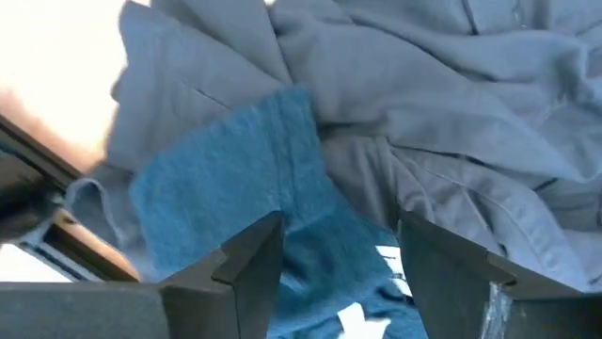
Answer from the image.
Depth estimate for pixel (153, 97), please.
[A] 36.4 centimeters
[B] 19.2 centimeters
B
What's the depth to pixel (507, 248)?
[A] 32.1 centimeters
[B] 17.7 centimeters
B
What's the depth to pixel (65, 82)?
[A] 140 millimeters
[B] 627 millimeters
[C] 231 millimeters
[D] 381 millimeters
C
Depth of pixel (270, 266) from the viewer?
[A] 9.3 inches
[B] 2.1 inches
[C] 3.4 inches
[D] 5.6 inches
C
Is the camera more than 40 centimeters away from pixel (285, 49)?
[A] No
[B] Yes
A
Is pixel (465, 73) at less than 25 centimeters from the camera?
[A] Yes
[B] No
A
